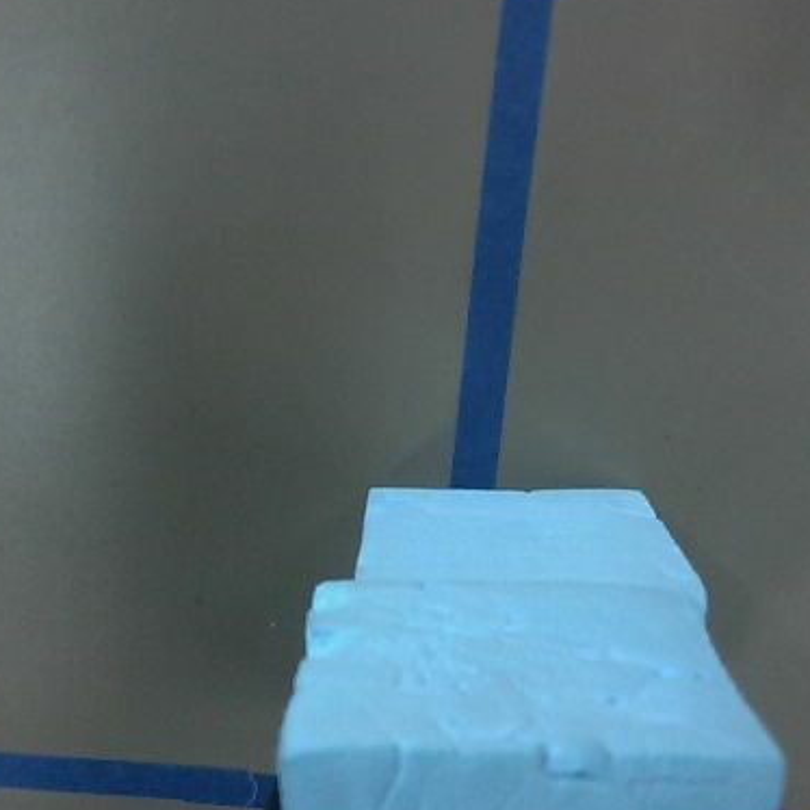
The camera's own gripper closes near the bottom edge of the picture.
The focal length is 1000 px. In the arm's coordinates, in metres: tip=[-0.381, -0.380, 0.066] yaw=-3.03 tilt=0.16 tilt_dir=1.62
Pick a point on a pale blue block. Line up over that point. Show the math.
Pale blue block: at (529, 765)
Spot straight below the gripper: (503, 780)
Offset right in the picture ~ 0.000 m
Offset up in the picture ~ 0.022 m
Picture right, in the arm's axes = (cos(yaw), sin(yaw)) = (cos(-3.03), sin(-3.03)) = (-0.994, -0.111)
Picture up, in the arm's axes = (-sin(yaw), cos(yaw)) = (0.111, -0.994)
Move = offset right * picture right + offset up * picture up = 0.000 * (-0.994, -0.111) + 0.022 * (0.111, -0.994) = (0.002, -0.022) m
New position = tip + move = (-0.381, -0.380) + (0.002, -0.022) = (-0.379, -0.402) m
Length of the move = sqrt(0.002**2 + (-0.022)**2) = 0.022 m
Lined up before moving (within 0.02 m)? 0.022 >= 0.02, so no
